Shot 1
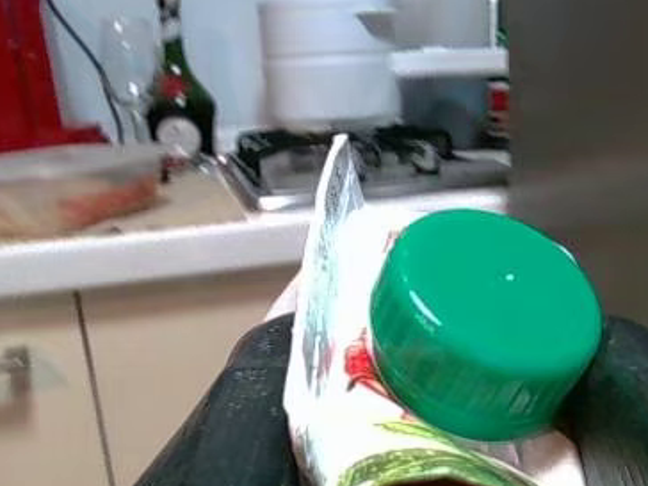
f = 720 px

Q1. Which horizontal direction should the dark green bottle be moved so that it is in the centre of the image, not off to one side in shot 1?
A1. Right.

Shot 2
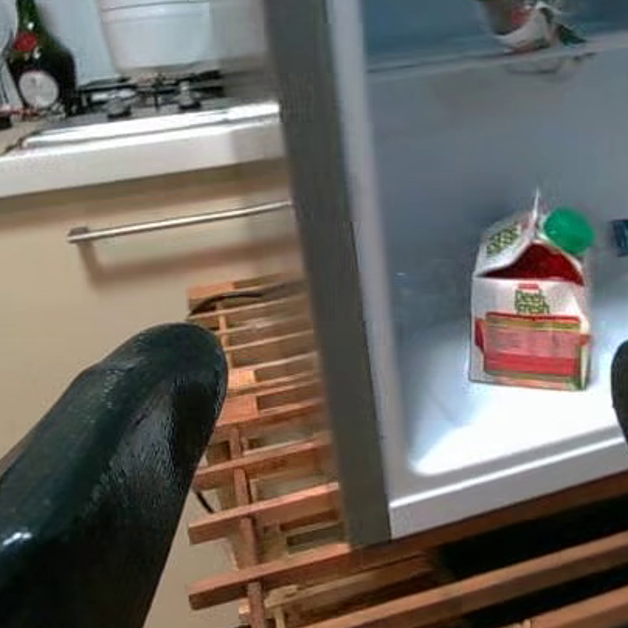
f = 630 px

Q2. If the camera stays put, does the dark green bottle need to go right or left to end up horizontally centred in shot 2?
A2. Right.

